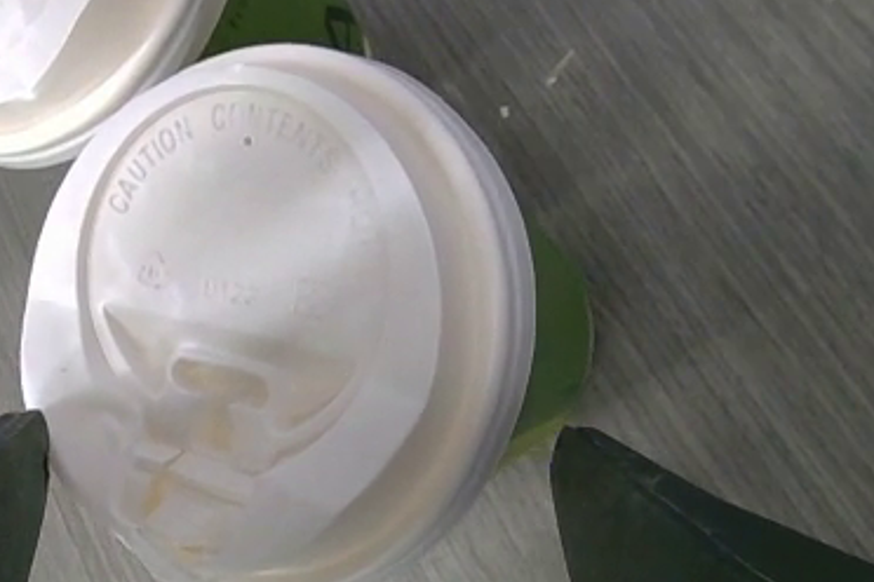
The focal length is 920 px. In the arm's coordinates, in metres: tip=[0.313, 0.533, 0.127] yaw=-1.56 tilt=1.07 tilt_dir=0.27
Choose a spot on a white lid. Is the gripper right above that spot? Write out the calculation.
White lid: pixel (233, 320)
Where the gripper would land: (296, 447)
Offset right in the image: about 0.000 m
Offset up in the image: about 0.018 m
Image right, in the arm's axes = (cos(yaw), sin(yaw)) = (cos(-1.56), sin(-1.56)) = (0.011, -1.000)
Image up, in the arm's axes = (-sin(yaw), cos(yaw)) = (1.000, 0.011)
Move = offset right * image right + offset up * image up = 0.000 * (0.011, -1.000) + 0.018 * (1.000, 0.011) = (0.018, 0.000) m
Target = tip + move = (0.313, 0.533) + (0.018, 0.000) = (0.331, 0.533) m
Length of the move = sqrt(0.018^2 + 0.000^2) = 0.018 m
Lined up (within 0.02 m)? 0.018 < 0.02, so yes
